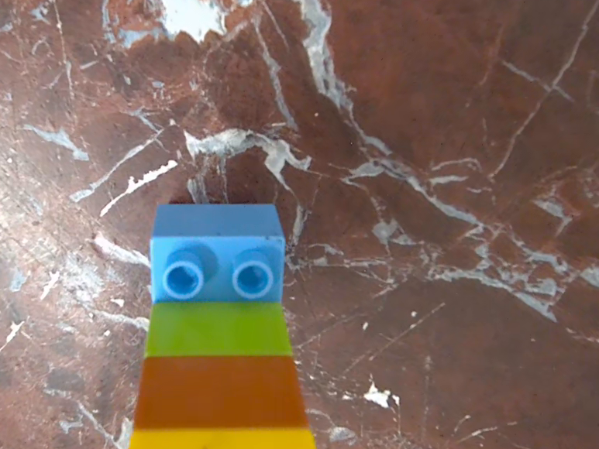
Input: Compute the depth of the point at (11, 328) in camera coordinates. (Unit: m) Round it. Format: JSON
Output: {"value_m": 0.18}
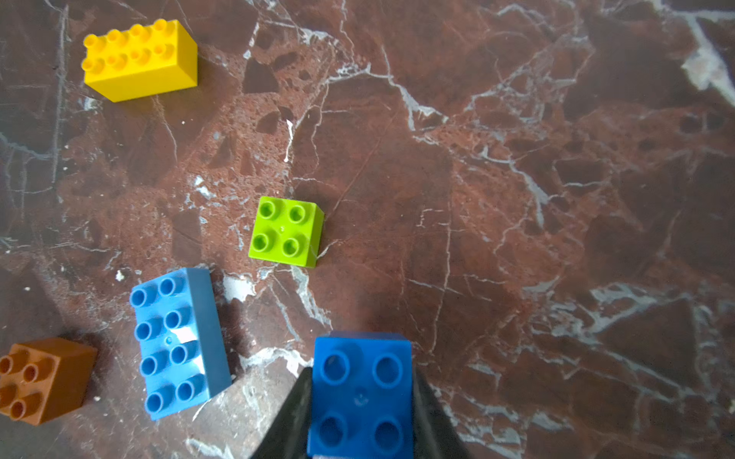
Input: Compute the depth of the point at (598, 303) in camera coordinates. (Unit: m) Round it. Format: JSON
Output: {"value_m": 0.13}
